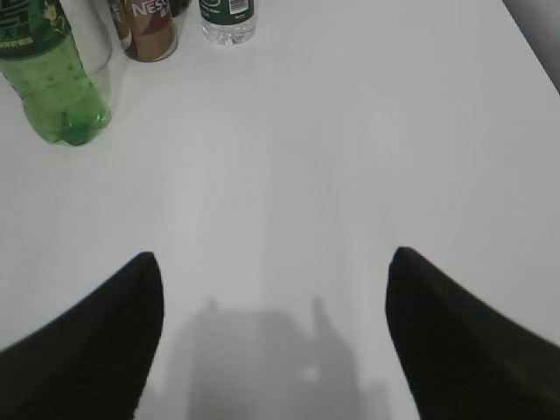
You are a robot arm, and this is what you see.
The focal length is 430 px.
Is the camera closer to the surface at (33,191) than to the surface at (276,65)? Answer yes or no.
=> Yes.
Could you work out the distance between the surface at (131,276) and the brown can at (150,26)?
=> I'd say 13.7 inches.
Work out how much farther the brown can at (150,26) lies from the camera than the surface at (131,276) does.
=> Around 11.4 inches, I think.
